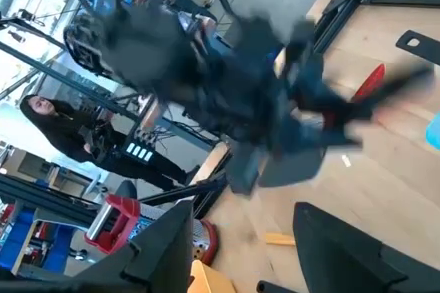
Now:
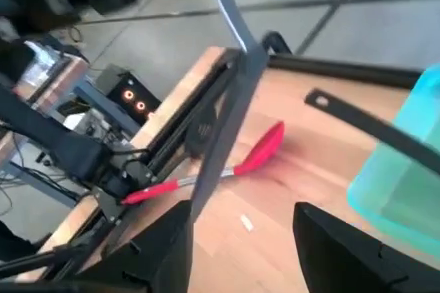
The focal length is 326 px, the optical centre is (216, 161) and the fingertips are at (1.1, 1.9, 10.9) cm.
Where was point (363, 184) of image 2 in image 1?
out of view
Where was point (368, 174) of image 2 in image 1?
out of view
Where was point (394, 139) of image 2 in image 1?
out of view
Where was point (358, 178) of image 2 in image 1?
out of view
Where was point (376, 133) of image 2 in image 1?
out of view
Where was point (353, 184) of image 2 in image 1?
[432, 122]
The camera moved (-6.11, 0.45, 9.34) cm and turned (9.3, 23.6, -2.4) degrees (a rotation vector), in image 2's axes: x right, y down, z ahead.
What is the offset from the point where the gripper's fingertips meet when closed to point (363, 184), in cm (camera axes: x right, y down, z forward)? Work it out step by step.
Same point in image 1: out of view, so can't triangulate
Estimated depth: about 32.7 cm
Right of the camera: about 14.9 cm
Down from the camera: about 2.4 cm
Offset = (right, down, depth) - fingertips = (14.9, 2.4, 32.7) - (1.1, 1.9, 10.9) = (13.8, 0.5, 21.8) cm
Is that point where the fingertips would close? no
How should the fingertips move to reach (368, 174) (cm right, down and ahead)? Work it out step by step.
Same point in image 1: out of view, so can't triangulate
Estimated depth: about 32.9 cm
Right of the camera: about 15.5 cm
Down from the camera: about 1.4 cm
Offset = (right, down, depth) - fingertips = (15.5, 1.4, 32.9) - (1.1, 1.9, 10.9) = (14.4, -0.5, 22.0) cm
Is that point where the fingertips would close? no
